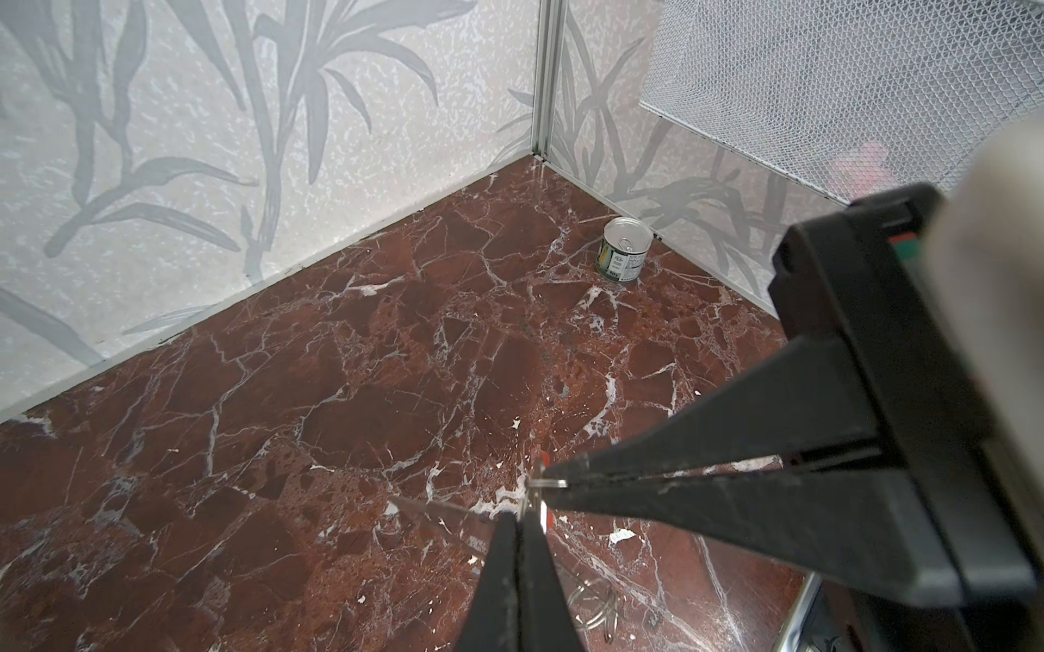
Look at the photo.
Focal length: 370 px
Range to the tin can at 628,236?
22.0 inches
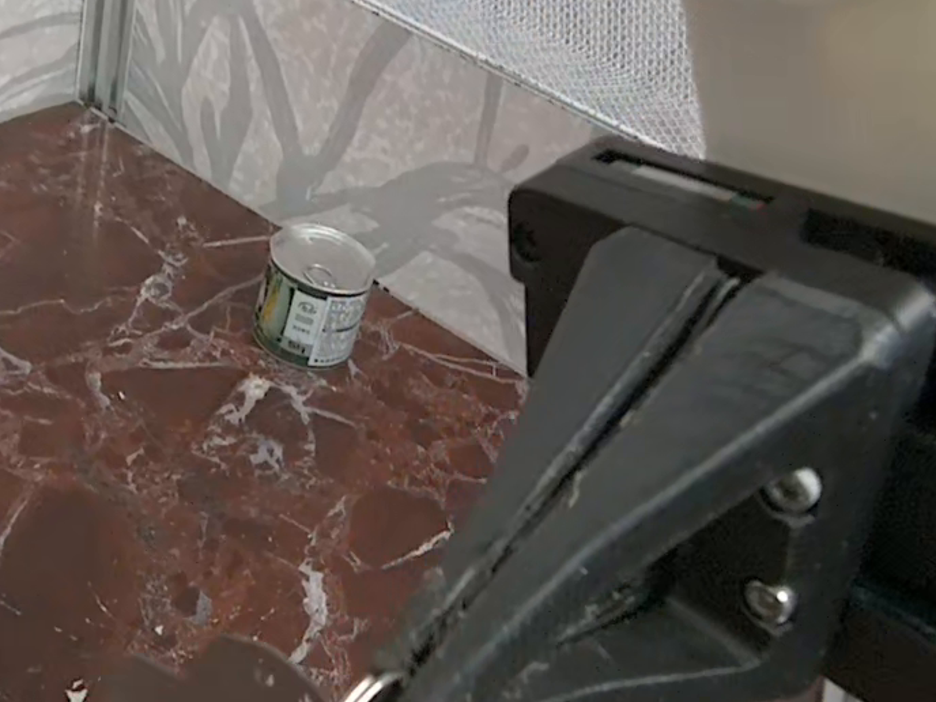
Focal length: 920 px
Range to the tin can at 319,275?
23.6 inches
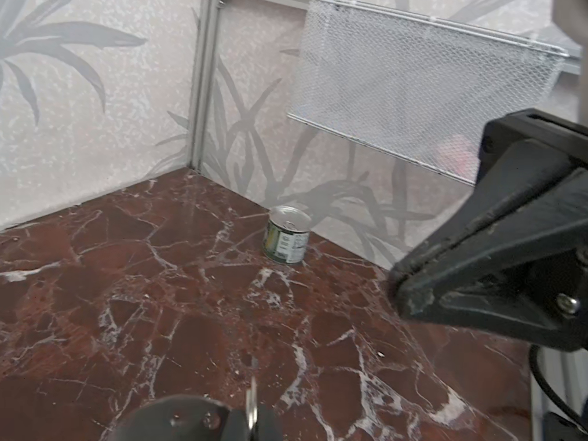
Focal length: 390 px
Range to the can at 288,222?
25.1 inches
